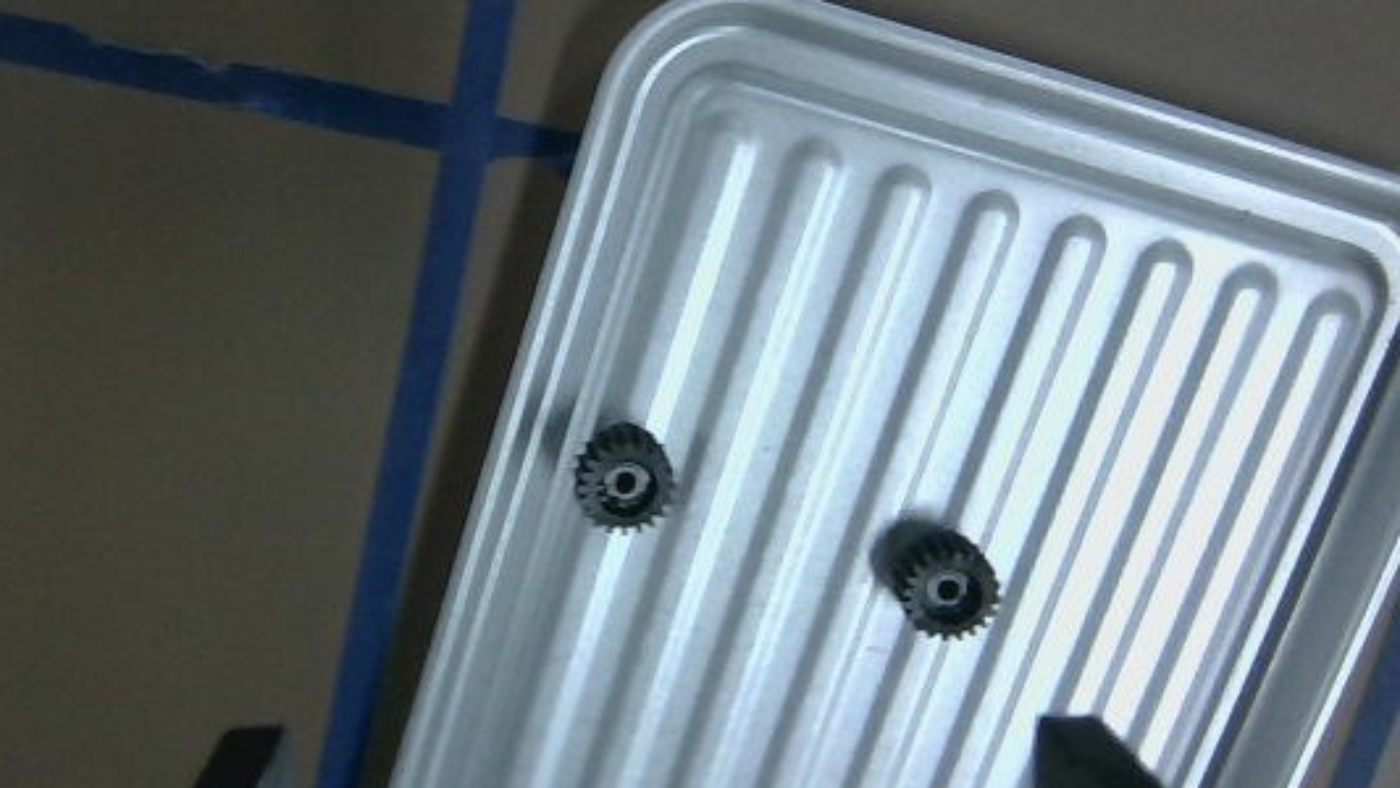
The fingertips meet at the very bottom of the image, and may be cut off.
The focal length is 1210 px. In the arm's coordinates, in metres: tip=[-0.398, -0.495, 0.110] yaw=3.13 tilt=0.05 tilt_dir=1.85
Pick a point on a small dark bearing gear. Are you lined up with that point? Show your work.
Small dark bearing gear: pixel (626, 481)
Where the gripper would land: (616, 519)
Error right in the picture: about 0.002 m
Error up in the picture: about 0.007 m
Picture right, in the arm's axes = (cos(yaw), sin(yaw)) = (cos(3.13), sin(3.13)) = (-1.000, 0.012)
Picture up, in the arm's axes = (-sin(yaw), cos(yaw)) = (-0.012, -1.000)
Move = error right * picture right + error up * picture up = 0.002 * (-1.000, 0.012) + 0.007 * (-0.012, -1.000) = (-0.002, -0.007) m
Goal = tip + move = (-0.398, -0.495) + (-0.002, -0.007) = (-0.400, -0.502) m
Distance to move = sqrt((-0.002)^2 + (-0.007)^2) = 0.007 m
Lined up (within 0.02 m)? 0.007 < 0.02, so yes
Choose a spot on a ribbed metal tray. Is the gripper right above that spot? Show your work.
Ribbed metal tray: pixel (894, 271)
Where the gripper would land: (616, 519)
Error right in the picture: about 0.061 m
Error up in the picture: about 0.052 m
Picture right, in the arm's axes = (cos(yaw), sin(yaw)) = (cos(3.13), sin(3.13)) = (-1.000, 0.012)
Picture up, in the arm's axes = (-sin(yaw), cos(yaw)) = (-0.012, -1.000)
Move = error right * picture right + error up * picture up = 0.061 * (-1.000, 0.012) + 0.052 * (-0.012, -1.000) = (-0.062, -0.051) m
Goal = tip + move = (-0.398, -0.495) + (-0.062, -0.051) = (-0.460, -0.546) m
Distance to move = sqrt((-0.062)^2 + (-0.051)^2) = 0.080 m
Lined up (within 0.02 m)? 0.080 >= 0.02, so no
